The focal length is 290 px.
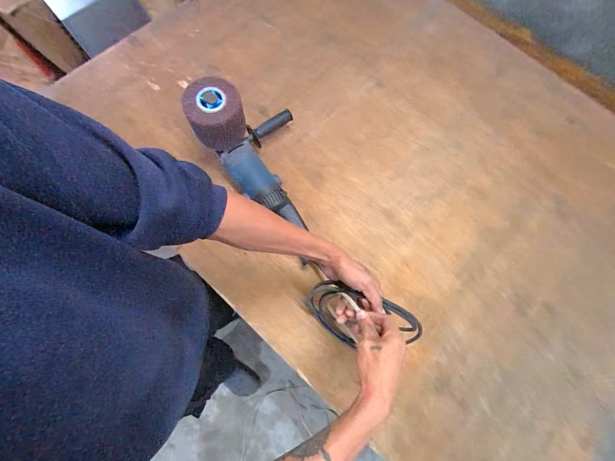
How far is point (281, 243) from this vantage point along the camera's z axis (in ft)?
1.440

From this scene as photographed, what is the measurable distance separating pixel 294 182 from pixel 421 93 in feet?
1.652

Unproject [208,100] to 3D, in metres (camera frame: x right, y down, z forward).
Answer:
(-0.199, -0.262, 0.574)

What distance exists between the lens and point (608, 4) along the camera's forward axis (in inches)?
34.35

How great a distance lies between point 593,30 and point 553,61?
0.116 metres

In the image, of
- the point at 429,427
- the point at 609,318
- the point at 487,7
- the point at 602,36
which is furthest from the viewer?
the point at 487,7

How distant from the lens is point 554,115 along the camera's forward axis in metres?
0.869

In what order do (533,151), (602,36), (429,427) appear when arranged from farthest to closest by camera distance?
(602,36) → (533,151) → (429,427)

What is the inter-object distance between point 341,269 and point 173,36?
86.4 centimetres

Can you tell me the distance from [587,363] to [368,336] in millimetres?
592

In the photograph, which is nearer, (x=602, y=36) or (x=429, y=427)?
(x=429, y=427)

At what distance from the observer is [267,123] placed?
71.9 centimetres

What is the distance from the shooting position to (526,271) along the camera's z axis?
0.707 meters

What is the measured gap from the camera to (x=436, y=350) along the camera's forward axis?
0.635 metres

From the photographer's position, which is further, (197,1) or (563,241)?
(197,1)

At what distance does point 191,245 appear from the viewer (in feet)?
2.158

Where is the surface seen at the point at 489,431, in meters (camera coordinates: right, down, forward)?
(0.376, 0.415, 0.589)

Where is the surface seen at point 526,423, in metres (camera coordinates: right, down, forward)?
(0.457, 0.403, 0.594)

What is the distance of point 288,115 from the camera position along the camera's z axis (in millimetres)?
754

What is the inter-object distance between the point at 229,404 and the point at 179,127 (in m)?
1.116

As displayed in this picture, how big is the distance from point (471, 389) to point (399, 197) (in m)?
0.464

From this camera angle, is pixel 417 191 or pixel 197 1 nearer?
pixel 417 191

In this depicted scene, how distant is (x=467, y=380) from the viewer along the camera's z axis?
62.3 cm
